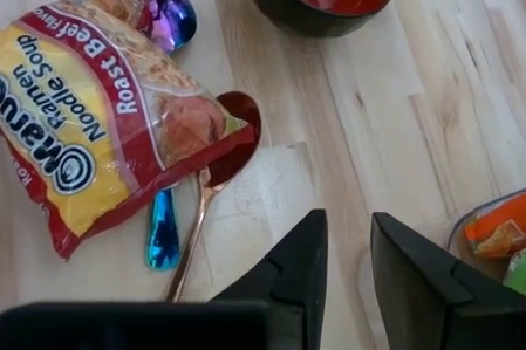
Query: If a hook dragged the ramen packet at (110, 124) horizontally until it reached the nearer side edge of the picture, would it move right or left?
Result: Left
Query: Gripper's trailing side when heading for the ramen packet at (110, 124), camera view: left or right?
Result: Right
